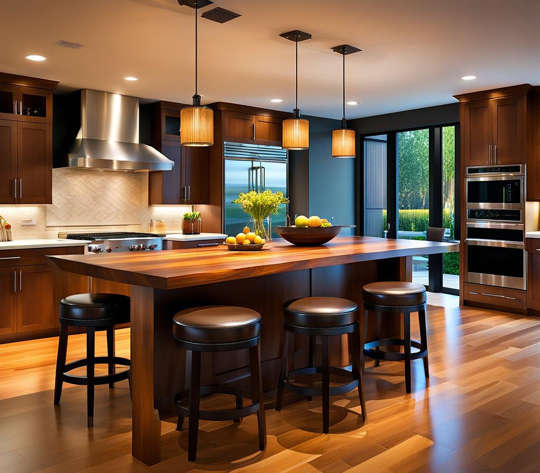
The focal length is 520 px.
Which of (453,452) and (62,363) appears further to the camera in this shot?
(62,363)

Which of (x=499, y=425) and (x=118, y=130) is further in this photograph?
(x=118, y=130)

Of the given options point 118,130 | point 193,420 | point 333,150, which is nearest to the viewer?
point 193,420

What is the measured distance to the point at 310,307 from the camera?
9.58ft

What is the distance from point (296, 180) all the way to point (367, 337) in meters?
3.94

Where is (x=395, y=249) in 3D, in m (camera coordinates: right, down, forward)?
(0.85, 0.09, 3.49)

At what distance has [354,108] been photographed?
707 cm

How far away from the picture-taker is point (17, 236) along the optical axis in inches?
219

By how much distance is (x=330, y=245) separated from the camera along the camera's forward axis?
3.92 meters

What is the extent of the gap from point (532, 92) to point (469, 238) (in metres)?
1.80

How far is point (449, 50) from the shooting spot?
14.4 feet

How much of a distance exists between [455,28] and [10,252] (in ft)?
14.1

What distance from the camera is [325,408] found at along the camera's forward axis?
112 inches

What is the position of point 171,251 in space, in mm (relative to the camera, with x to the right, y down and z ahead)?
(-670, 102, 3490)

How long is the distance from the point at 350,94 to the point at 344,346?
3.39 m

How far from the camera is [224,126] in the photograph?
261 inches

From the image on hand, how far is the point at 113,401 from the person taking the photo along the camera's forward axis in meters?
3.32

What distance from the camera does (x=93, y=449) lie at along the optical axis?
265 centimetres

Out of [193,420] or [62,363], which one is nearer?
[193,420]

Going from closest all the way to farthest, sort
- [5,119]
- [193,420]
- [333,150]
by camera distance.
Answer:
[193,420], [333,150], [5,119]

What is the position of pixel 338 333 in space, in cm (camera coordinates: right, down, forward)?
(38, 54, 286)

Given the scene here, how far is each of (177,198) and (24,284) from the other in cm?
223

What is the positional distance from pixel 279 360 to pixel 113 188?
379cm
